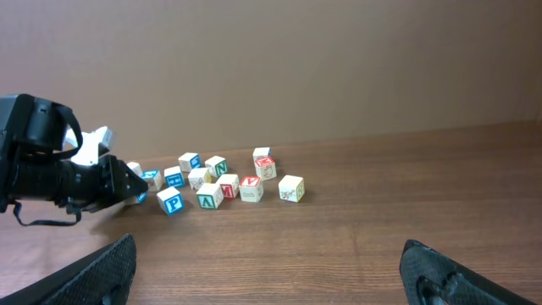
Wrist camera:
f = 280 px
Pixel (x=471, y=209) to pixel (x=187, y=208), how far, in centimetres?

41.2 cm

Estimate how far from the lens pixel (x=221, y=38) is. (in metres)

0.539 m

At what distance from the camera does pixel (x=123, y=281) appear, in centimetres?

8.7 cm

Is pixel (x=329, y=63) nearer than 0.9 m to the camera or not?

Yes

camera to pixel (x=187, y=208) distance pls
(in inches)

17.8 in

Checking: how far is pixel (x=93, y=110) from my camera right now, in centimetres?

62.5 cm

